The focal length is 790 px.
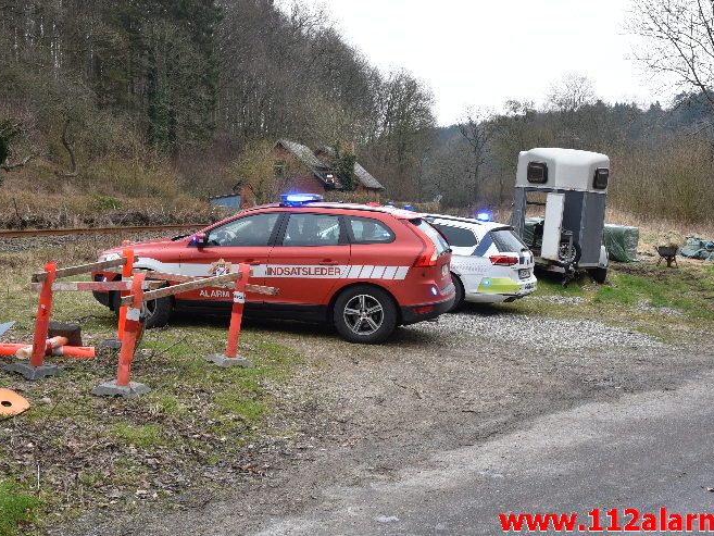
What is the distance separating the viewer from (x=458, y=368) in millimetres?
9010

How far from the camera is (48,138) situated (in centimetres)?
4217

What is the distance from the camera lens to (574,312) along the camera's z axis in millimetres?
14860

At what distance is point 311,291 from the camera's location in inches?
387

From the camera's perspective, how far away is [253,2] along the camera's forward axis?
6618cm

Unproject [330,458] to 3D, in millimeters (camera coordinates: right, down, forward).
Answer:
(-189, 1383, 5727)

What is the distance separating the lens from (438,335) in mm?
11050

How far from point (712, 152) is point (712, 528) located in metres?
15.5

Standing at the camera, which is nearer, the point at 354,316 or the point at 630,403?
the point at 630,403

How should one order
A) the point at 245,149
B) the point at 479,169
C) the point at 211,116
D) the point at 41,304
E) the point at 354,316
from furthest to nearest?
the point at 479,169 > the point at 211,116 > the point at 245,149 > the point at 354,316 > the point at 41,304

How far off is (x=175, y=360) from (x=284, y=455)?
2362mm

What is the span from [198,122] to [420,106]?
76.1ft

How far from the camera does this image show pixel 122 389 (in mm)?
6342

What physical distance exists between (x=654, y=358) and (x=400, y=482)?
6.41 m

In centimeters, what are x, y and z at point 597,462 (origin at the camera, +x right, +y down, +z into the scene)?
(172, 139, 560)

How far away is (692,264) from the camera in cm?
2364

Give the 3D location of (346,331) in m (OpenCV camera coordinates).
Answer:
(-0.13, 0.78, 9.79)

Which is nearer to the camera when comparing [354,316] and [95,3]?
[354,316]

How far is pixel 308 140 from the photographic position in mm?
67219

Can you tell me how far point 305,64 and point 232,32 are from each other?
1133 centimetres

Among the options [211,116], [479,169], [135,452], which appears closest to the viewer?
[135,452]

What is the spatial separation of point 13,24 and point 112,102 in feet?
29.8

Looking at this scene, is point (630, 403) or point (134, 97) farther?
point (134, 97)
